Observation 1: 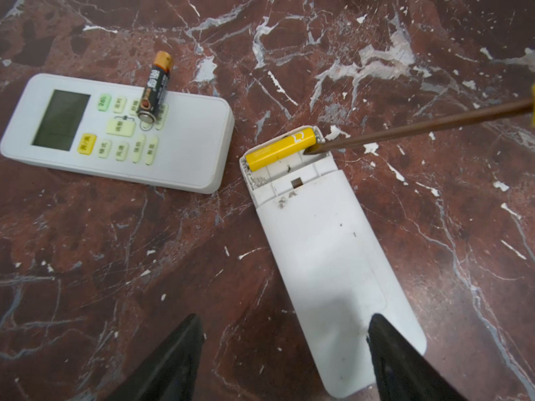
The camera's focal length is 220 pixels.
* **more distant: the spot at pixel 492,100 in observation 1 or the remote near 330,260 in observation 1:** The spot at pixel 492,100 in observation 1.
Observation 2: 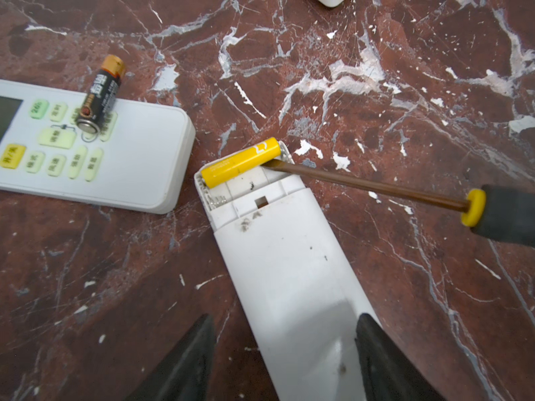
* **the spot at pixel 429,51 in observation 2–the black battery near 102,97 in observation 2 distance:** 8.4 inches.
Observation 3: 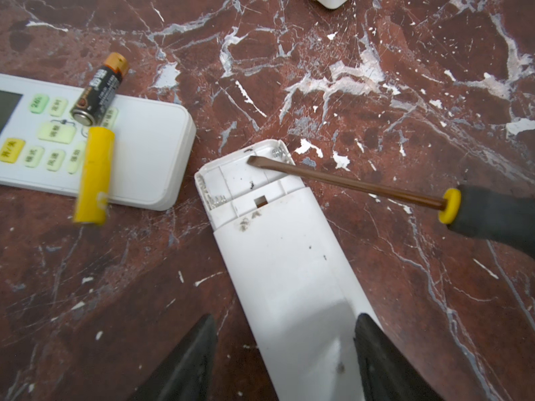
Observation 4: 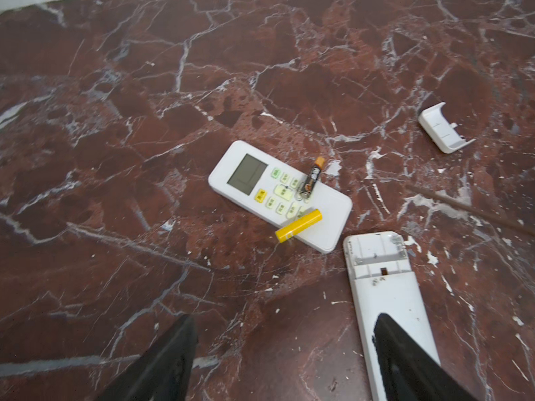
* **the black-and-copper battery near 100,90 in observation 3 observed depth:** 4.7 inches.
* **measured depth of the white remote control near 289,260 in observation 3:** 4.1 inches.
